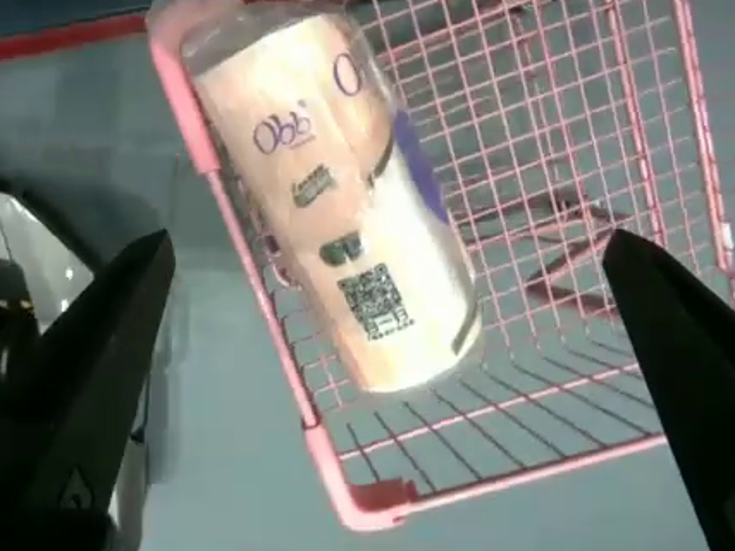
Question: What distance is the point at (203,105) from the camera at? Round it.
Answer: 27 centimetres

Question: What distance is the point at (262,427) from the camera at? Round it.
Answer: 104 centimetres

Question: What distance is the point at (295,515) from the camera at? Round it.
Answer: 112 centimetres

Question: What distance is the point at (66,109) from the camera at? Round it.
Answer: 84 centimetres

